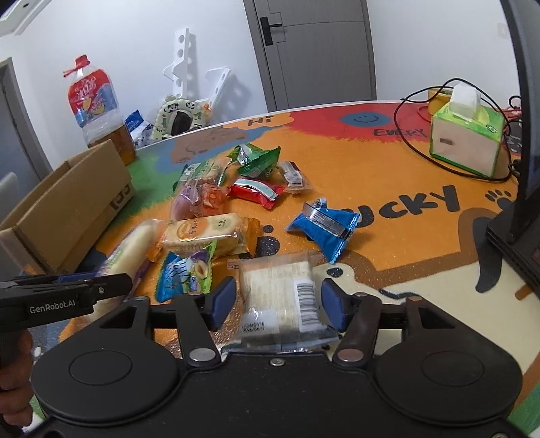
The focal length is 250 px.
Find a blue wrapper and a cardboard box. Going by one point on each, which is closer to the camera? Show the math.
Blue wrapper: pixel (330, 228), depth ~ 19.3 cm
Cardboard box: pixel (92, 175), depth ~ 26.8 cm
Comparison: 19.3 < 26.8
Answer: blue wrapper
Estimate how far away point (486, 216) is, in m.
0.19
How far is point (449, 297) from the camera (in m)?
0.15
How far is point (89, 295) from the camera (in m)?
0.13
